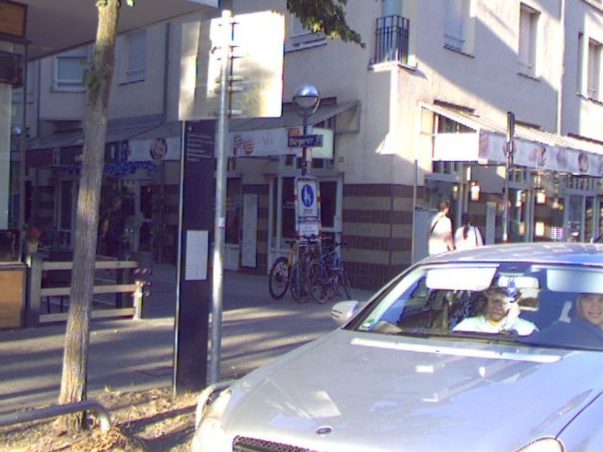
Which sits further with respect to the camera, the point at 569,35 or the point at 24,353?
the point at 569,35

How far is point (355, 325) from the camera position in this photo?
194 inches

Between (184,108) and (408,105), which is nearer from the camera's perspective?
(184,108)

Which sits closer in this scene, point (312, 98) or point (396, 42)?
point (312, 98)

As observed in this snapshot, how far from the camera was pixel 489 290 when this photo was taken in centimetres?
568

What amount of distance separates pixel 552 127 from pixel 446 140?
625 cm

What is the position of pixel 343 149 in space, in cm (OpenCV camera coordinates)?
(80, -149, 1875)

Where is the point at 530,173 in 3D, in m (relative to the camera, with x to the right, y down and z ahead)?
(5.67, -1.29, 24.02)

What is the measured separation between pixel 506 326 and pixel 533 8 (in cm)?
1960

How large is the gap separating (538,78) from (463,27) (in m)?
3.79

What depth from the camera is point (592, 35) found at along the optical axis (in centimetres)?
2661

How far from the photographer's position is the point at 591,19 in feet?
87.2

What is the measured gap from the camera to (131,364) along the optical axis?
8763 mm

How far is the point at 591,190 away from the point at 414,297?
2347 cm

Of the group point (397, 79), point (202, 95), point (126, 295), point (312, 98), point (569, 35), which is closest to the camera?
point (202, 95)

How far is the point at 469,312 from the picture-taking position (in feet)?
19.1

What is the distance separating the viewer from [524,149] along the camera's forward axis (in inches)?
760

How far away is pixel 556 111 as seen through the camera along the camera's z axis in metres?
24.5

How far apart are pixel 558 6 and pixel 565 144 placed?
4844 millimetres

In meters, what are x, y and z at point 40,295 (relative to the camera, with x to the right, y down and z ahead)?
(-3.53, 0.92, 12.04)

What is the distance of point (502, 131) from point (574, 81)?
8.25 meters

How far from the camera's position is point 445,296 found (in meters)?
5.93

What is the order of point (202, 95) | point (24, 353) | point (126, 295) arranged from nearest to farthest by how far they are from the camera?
point (202, 95)
point (24, 353)
point (126, 295)
